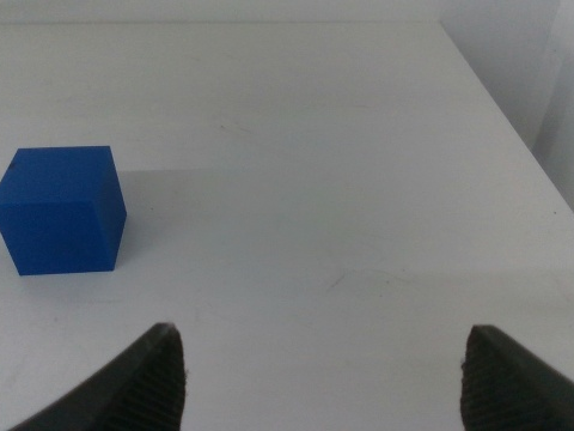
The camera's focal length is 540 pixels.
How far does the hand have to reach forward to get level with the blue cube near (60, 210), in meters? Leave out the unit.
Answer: 0.157
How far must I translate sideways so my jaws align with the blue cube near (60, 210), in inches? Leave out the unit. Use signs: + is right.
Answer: -5.0
